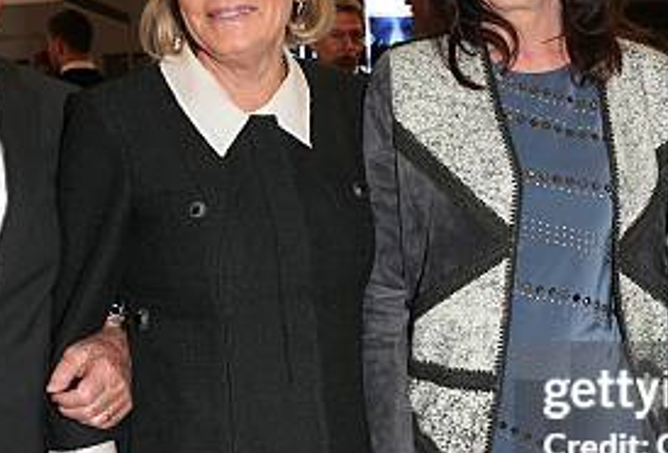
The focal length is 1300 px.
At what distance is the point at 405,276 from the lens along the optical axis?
2078mm

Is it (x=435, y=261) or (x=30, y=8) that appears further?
(x=30, y=8)

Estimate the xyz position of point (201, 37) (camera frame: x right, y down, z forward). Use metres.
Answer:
(-0.21, -0.29, 2.04)

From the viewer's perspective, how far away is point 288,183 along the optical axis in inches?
79.7

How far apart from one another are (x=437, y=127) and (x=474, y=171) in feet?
0.30

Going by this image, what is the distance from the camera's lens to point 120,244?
1970mm

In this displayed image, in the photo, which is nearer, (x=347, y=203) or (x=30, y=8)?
(x=347, y=203)

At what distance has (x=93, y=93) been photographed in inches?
80.4

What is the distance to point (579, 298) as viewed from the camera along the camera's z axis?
6.55 ft

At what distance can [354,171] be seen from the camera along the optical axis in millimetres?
2111

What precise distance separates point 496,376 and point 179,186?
57cm

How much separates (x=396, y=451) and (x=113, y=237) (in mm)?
542

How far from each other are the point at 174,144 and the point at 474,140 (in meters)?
0.47

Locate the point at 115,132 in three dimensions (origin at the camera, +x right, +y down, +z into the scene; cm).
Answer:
(-33, -14, 200)

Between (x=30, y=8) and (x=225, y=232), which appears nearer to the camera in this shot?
(x=225, y=232)

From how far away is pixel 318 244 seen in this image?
6.63ft

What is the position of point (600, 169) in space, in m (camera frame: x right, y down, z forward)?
(0.42, -0.09, 2.04)

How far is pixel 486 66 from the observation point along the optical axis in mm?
2110

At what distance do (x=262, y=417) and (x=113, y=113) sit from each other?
1.71 ft

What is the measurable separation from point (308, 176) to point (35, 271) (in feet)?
1.45

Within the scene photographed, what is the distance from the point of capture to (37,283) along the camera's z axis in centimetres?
197
